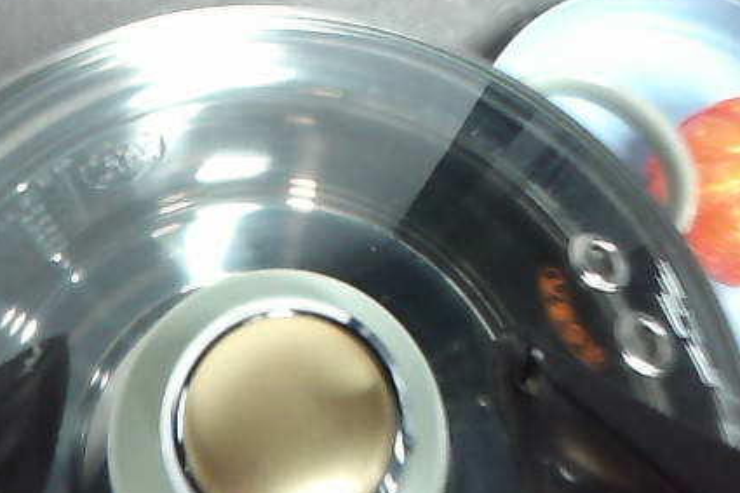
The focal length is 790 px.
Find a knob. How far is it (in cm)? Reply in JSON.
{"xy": [288, 432], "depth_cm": 13.9}
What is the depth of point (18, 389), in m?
0.108
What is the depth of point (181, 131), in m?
0.243
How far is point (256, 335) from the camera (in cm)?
14.5
